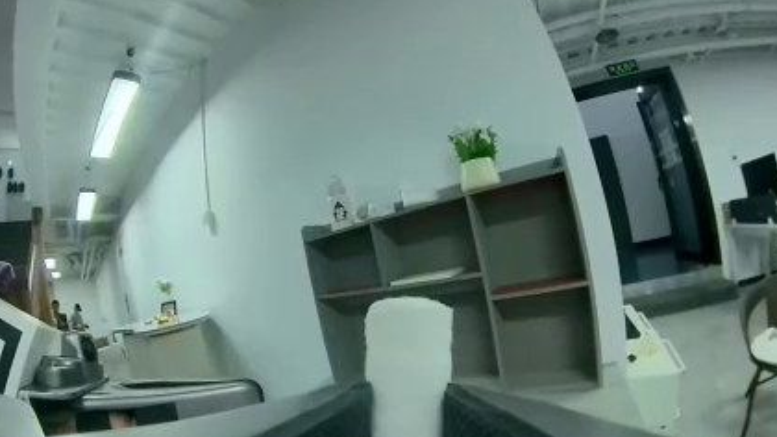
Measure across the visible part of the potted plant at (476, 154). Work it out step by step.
Real size ≈ 15.3 cm
Edge pixels: (470, 128), (484, 186)
Size in pixels = sqrt((484 - 470)^2 + (186 - 128)^2) = 60 px
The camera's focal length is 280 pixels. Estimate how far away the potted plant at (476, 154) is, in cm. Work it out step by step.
Distance from the camera = focal length * real size / size in pixels = 280 * 15.3 / 60 = 71.4 cm
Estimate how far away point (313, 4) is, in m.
1.06
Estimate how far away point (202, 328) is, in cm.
172.3
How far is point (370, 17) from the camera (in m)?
0.92
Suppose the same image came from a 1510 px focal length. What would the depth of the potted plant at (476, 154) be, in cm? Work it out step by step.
Distance from the camera = focal length * real size / size in pixels = 1510 * 15.3 / 60 = 385.1 cm
